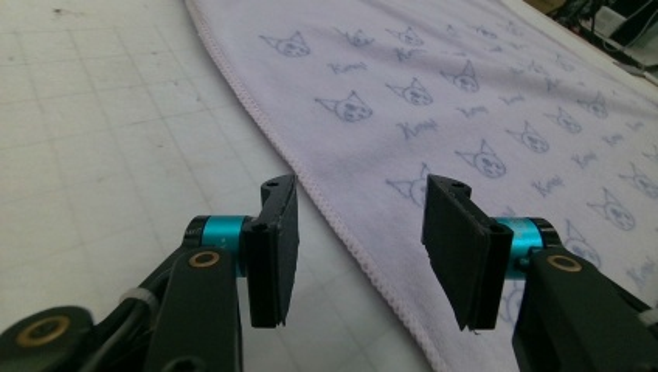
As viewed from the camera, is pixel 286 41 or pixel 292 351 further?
pixel 286 41

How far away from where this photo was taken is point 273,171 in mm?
143

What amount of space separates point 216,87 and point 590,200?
0.221 metres

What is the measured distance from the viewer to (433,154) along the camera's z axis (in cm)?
18.1

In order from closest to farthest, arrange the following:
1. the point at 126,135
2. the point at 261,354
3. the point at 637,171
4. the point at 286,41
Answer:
1. the point at 261,354
2. the point at 126,135
3. the point at 286,41
4. the point at 637,171

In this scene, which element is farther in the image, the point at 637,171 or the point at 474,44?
the point at 474,44

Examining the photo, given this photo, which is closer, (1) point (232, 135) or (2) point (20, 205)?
(2) point (20, 205)

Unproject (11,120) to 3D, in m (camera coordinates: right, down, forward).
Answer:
(-0.117, -0.024, 0.124)

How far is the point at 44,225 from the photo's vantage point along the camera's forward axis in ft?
0.341

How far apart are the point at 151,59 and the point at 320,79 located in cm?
8.7

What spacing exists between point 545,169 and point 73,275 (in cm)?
23.6

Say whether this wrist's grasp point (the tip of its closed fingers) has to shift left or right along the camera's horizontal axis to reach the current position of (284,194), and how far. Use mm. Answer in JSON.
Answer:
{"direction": "left", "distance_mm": 21}

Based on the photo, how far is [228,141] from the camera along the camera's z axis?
0.480ft

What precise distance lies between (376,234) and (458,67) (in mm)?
178

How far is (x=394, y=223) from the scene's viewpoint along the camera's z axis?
134mm

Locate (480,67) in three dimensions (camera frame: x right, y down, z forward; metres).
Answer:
(0.119, -0.093, 0.263)

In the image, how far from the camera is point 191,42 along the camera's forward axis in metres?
0.184

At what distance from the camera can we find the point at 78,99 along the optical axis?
13.8 cm

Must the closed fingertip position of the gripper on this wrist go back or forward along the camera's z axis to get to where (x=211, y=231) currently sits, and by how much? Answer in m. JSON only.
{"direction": "back", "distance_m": 0.038}

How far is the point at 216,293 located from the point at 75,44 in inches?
6.50

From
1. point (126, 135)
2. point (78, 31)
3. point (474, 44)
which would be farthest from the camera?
point (474, 44)

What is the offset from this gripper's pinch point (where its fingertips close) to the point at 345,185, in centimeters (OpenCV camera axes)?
(-0.3, -0.8, 3.5)

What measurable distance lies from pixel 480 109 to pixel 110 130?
0.699 feet

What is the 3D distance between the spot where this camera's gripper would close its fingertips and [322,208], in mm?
26

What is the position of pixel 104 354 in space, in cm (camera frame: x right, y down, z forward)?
(-3.5, 2.6, 5.2)

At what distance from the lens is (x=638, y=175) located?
9.18 inches

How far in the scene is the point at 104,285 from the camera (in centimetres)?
9.8
